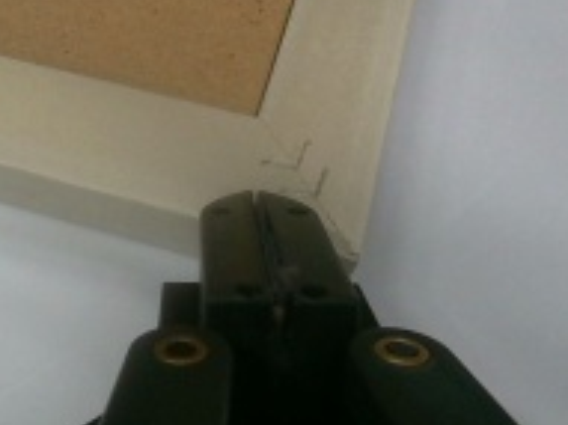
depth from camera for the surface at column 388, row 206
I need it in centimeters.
12.8
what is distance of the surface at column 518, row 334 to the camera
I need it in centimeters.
12.9
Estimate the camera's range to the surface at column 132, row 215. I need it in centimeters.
12.1
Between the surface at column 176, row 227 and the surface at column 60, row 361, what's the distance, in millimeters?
36
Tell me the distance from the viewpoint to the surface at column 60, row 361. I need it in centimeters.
12.3
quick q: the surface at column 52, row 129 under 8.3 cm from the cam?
Nope
